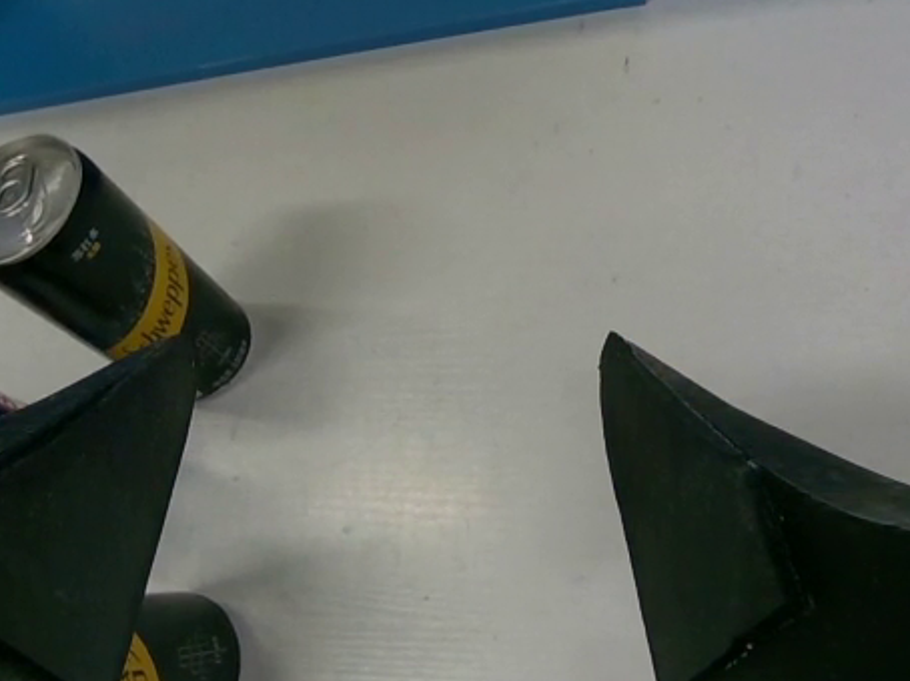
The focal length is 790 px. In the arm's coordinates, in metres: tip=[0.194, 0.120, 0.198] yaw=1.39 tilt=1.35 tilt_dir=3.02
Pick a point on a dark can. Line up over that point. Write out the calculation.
Dark can: pixel (179, 677)
Where the gripper would land: (543, 517)
Error right in the image ≈ -0.127 m
Error up in the image ≈ -0.059 m
Image right, in the arm's axes = (cos(yaw), sin(yaw)) = (cos(1.39), sin(1.39)) = (0.180, 0.984)
Image up, in the arm's axes = (-sin(yaw), cos(yaw)) = (-0.984, 0.180)
Move = error right · image right + error up · image up = -0.127 · (0.180, 0.984) + (-0.059) · (-0.984, 0.180) = (0.035, -0.136) m
Target = tip + move = (0.194, 0.120) + (0.035, -0.136) = (0.229, -0.016) m
Distance to move = √(0.035² + (-0.136)²) = 0.140 m
Lined up before the move (within 0.02 m)? 0.140 ≥ 0.02, so no
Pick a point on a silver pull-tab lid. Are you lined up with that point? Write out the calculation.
Silver pull-tab lid: pixel (11, 205)
Where the gripper would land: (543, 517)
Error right in the image ≈ -0.157 m
Error up in the image ≈ 0.088 m
Image right, in the arm's axes = (cos(yaw), sin(yaw)) = (cos(1.39), sin(1.39)) = (0.180, 0.984)
Image up, in the arm's axes = (-sin(yaw), cos(yaw)) = (-0.984, 0.180)
Move = error right · image right + error up · image up = -0.157 · (0.180, 0.984) + 0.088 · (-0.984, 0.180) = (-0.115, -0.139) m
Target = tip + move = (0.194, 0.120) + (-0.115, -0.139) = (0.079, -0.019) m
Distance to move = √((-0.115)² + (-0.139)²) = 0.180 m
Lined up (within 0.02 m)? 0.180 ≥ 0.02, so no
